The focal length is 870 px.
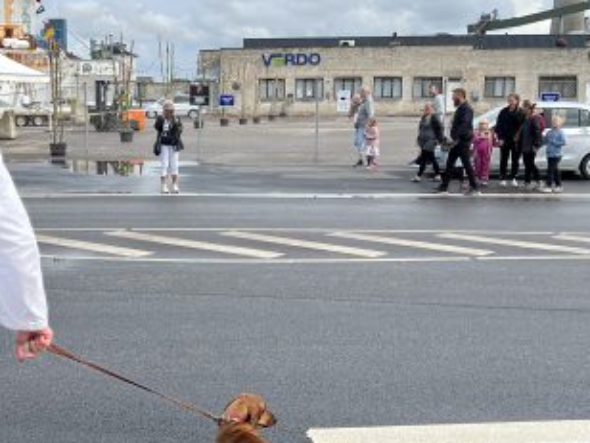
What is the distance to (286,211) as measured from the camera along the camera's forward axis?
13.6m

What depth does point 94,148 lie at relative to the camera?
28072 mm

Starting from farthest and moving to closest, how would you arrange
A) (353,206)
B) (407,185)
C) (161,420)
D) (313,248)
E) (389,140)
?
1. (389,140)
2. (407,185)
3. (353,206)
4. (313,248)
5. (161,420)

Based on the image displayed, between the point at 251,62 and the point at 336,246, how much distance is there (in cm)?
5321

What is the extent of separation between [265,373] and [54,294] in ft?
9.12

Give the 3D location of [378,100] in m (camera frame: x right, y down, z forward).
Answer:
(5.72, -8.41, 61.68)

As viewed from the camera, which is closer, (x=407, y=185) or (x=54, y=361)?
(x=54, y=361)

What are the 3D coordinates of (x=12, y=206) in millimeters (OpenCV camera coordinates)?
(-869, -48, 2598)

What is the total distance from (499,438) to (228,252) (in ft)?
18.5

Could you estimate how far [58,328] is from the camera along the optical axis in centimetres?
634

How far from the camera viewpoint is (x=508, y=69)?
6053cm

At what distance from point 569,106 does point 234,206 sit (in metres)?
9.30

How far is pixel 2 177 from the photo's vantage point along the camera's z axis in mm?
2571

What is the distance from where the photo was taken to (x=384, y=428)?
4.60 meters

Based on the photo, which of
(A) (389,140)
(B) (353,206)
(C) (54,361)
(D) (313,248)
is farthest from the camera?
(A) (389,140)

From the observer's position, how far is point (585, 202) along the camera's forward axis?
620 inches

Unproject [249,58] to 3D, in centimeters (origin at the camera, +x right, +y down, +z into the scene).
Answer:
(-326, -1164, 6223)

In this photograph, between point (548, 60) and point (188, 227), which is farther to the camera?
point (548, 60)

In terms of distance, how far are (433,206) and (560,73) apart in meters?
49.1

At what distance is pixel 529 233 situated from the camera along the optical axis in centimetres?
1189

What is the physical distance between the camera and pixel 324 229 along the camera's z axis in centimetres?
1180

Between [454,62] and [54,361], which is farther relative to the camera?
[454,62]

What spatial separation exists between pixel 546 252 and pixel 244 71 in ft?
176
